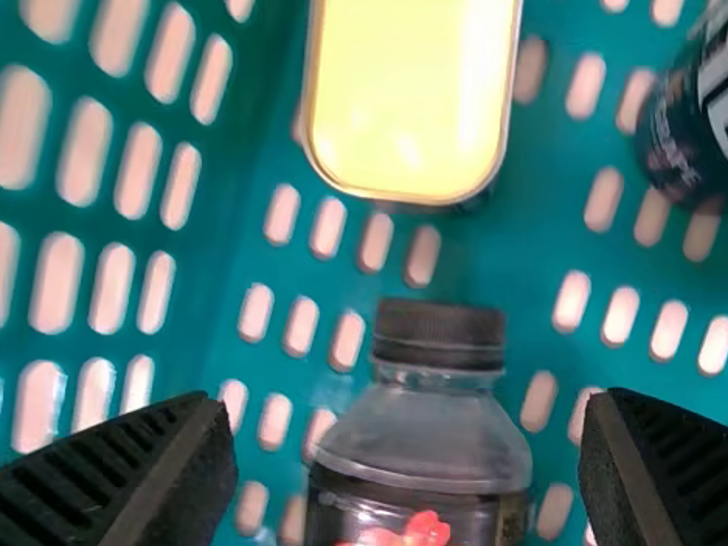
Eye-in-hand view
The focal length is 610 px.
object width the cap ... 17 millimetres
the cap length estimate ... 36 millimetres
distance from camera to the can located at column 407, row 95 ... 165 millimetres
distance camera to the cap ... 165 millimetres
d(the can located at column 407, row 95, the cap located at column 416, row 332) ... 65 millimetres
